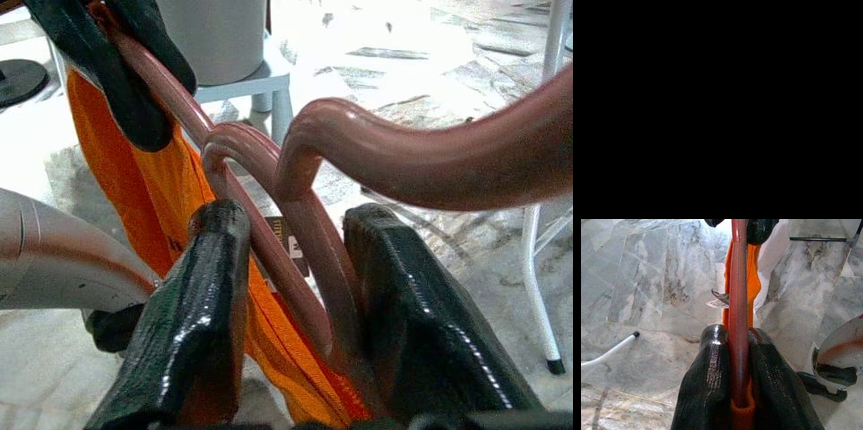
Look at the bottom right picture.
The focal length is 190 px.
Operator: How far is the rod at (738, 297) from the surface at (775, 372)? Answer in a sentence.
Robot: Between the rod at (738, 297) and the surface at (775, 372), the distance is 3.8 cm.
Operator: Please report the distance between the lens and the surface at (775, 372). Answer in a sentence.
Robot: The camera is separated from the surface at (775, 372) by 6.1 cm.
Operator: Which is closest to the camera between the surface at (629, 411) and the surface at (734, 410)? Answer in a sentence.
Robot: Looking at the surface at (629, 411) and the surface at (734, 410), what sits nearer the lens is the surface at (734, 410).
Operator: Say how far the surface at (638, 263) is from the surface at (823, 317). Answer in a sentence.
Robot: The straight-line distance between the surface at (638, 263) and the surface at (823, 317) is 105.3 cm.
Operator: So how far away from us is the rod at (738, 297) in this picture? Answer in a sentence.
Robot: The rod at (738, 297) sits 8.5 cm from the camera.
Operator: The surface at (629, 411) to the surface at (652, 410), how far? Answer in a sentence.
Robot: The distance from the surface at (629, 411) to the surface at (652, 410) is 9.5 cm.
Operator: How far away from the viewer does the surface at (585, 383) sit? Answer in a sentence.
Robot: In camera coordinates, the surface at (585, 383) has a depth of 81.6 cm.
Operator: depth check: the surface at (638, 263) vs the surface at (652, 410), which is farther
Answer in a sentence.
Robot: Looking at the surface at (638, 263) and the surface at (652, 410), the one further back is the surface at (638, 263).
